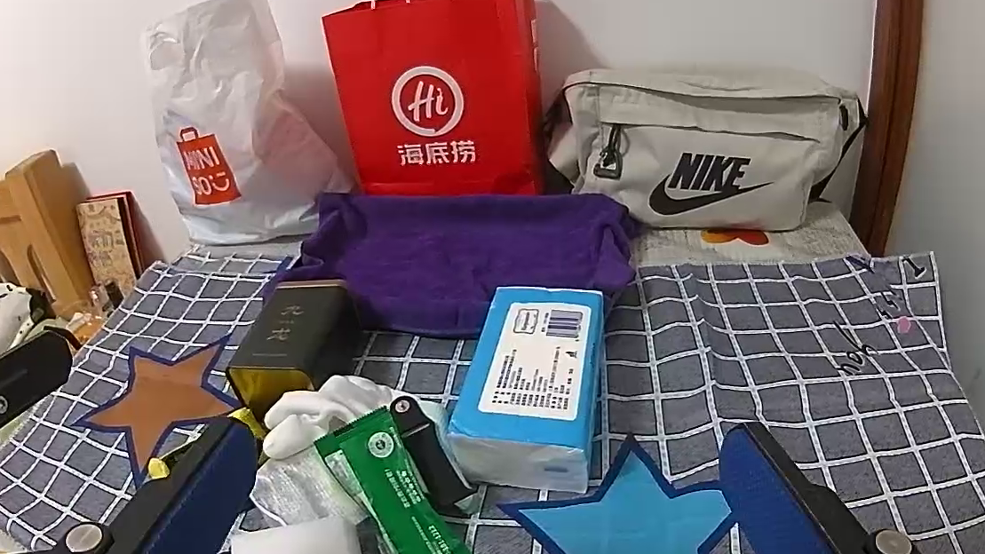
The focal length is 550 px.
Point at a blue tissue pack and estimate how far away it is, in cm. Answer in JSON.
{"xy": [520, 429], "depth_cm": 33.1}
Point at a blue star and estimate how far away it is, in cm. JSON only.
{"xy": [628, 545], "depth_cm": 30.3}
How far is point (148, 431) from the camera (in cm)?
41.3
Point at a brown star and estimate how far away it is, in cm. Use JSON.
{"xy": [169, 392], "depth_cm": 45.6}
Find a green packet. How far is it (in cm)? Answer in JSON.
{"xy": [367, 453], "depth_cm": 33.3}
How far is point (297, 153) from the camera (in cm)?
63.2
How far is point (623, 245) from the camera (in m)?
0.554
